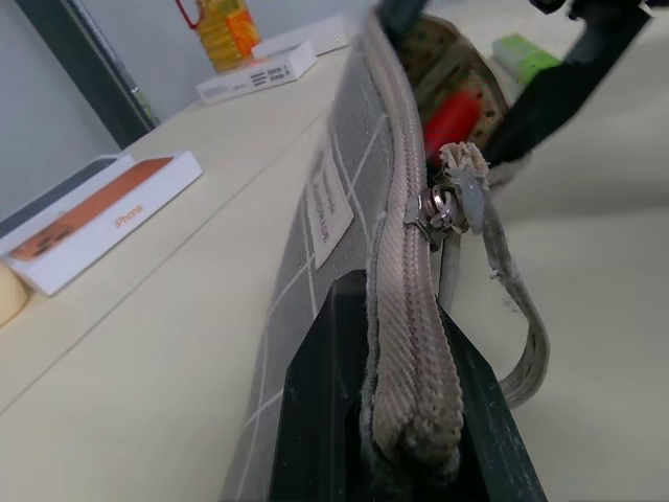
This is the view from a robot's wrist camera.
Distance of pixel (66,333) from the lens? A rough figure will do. About 26 centimeters
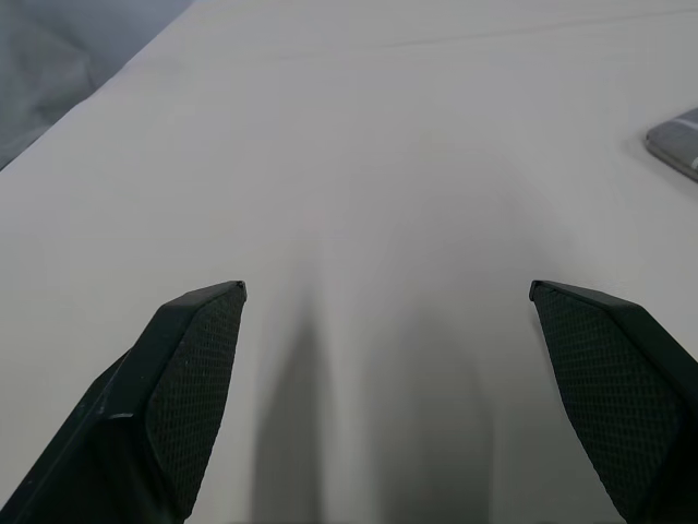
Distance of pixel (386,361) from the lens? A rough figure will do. About 12 centimeters
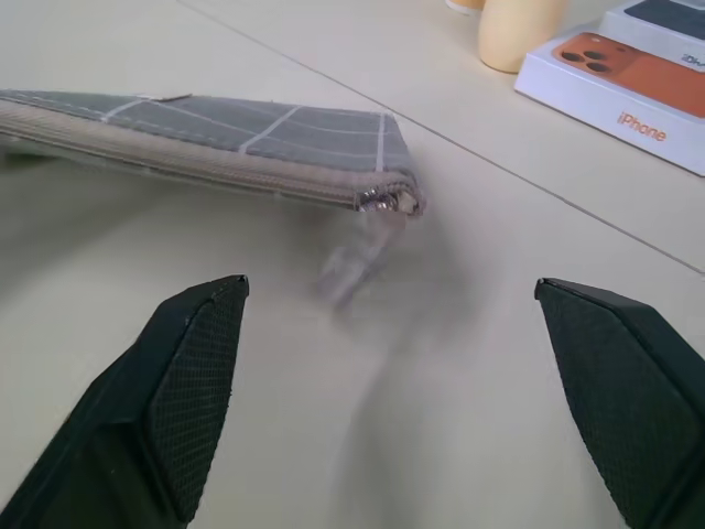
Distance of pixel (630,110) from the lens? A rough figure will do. About 27 centimeters
